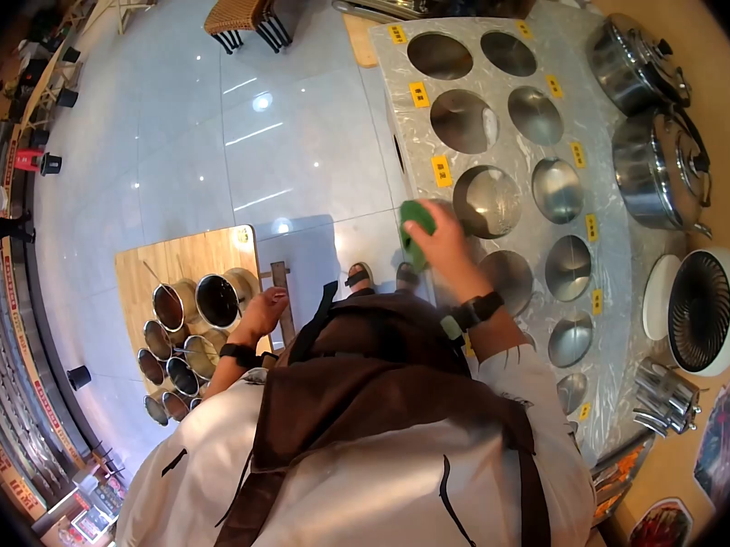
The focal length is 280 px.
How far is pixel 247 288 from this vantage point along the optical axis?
2.651 feet

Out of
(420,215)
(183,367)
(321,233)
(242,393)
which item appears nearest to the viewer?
(242,393)

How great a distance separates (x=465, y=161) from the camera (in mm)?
495

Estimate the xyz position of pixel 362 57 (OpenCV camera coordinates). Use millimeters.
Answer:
(-7, -636, 648)

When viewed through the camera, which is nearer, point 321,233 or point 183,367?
point 183,367

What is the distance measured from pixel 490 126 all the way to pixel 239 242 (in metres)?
0.778

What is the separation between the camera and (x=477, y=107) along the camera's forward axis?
57.6 centimetres

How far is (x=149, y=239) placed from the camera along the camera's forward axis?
1.464 m

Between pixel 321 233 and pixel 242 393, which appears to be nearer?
pixel 242 393

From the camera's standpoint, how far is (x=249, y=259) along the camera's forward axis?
0.798 meters

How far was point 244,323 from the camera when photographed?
0.442 m

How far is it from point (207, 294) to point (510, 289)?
0.858 meters

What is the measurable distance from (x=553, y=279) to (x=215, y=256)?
1027 mm

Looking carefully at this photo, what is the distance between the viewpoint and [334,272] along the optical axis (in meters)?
1.319

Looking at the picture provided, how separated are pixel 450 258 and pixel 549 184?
44.5cm

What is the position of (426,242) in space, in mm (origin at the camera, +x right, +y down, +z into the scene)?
(92, -46, 413)

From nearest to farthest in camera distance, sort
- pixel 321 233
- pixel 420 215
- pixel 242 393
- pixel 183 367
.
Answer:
pixel 242 393 < pixel 420 215 < pixel 183 367 < pixel 321 233

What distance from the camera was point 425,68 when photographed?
0.569 m

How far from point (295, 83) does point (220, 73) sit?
580 millimetres

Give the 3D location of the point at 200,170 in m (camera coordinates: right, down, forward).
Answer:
(-0.933, -0.574, 1.313)

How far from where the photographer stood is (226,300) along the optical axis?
0.808 metres

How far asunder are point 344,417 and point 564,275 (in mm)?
748
